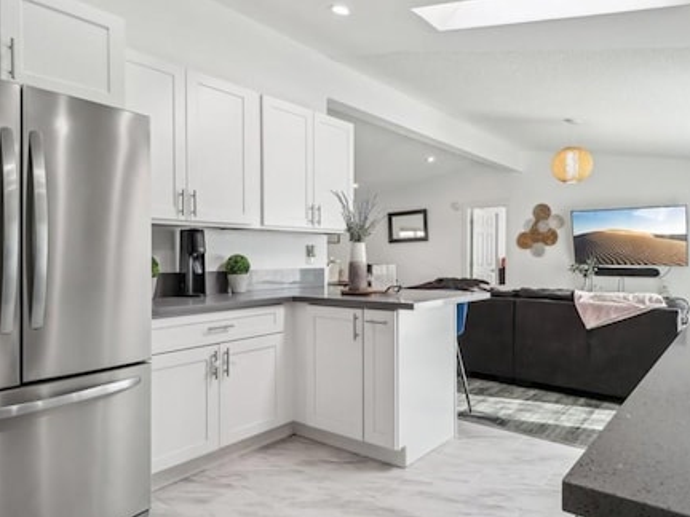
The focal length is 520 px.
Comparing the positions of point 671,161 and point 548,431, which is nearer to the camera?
point 548,431

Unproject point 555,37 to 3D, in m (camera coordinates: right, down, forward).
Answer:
(1.27, -1.34, 3.06)

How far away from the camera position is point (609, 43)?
10.0ft

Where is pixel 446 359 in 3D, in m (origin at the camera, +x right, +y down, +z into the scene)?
(0.62, 0.61, 3.10)

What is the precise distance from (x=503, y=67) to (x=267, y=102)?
1.80 metres

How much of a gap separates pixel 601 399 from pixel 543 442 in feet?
3.88

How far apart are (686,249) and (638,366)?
11.6 feet

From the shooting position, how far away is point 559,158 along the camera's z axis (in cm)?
467

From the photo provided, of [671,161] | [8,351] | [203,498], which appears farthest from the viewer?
[671,161]

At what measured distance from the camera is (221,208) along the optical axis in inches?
121

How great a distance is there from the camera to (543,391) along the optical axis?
4155mm

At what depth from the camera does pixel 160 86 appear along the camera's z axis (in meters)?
2.78

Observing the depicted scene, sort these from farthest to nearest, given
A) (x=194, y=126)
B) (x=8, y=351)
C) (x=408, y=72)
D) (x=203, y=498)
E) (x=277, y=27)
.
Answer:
(x=408, y=72)
(x=277, y=27)
(x=194, y=126)
(x=203, y=498)
(x=8, y=351)

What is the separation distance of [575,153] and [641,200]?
2.79 m

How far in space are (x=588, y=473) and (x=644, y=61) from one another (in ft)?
11.8

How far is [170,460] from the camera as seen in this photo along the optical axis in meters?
2.54

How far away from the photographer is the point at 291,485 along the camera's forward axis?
257 centimetres

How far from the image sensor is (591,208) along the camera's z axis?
23.2 ft

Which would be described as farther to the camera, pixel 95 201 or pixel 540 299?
pixel 540 299

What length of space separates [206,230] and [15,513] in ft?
5.98

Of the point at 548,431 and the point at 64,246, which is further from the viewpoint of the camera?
the point at 548,431

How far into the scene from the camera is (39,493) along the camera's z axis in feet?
6.22

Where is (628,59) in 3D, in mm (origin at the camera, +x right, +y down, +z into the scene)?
(1893, -1328, 3331)
